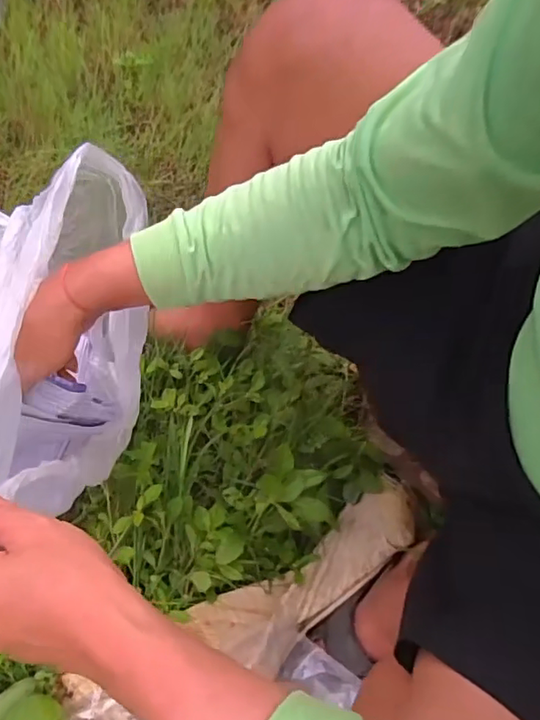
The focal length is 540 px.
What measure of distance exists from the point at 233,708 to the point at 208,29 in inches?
50.30

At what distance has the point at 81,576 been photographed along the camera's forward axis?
25.6 cm

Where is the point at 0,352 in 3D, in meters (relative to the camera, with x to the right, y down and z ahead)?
(-0.182, -0.004, 0.323)

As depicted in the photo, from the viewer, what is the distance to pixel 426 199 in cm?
34.1

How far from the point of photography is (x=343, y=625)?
632mm

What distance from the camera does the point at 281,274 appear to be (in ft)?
1.37

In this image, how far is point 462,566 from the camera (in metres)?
0.51

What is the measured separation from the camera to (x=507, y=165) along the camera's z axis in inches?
11.88

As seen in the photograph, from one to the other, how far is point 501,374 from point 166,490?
0.35m

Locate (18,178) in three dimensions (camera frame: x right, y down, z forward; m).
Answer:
(-0.434, -0.305, 0.845)

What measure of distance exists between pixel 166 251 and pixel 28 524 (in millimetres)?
215

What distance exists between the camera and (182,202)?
3.070 ft

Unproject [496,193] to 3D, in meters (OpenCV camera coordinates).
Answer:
(0.106, -0.084, 0.325)

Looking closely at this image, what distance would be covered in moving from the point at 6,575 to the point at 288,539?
434mm

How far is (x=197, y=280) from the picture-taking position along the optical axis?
0.41m

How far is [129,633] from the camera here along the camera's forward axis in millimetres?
242

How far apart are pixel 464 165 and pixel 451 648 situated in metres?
0.37
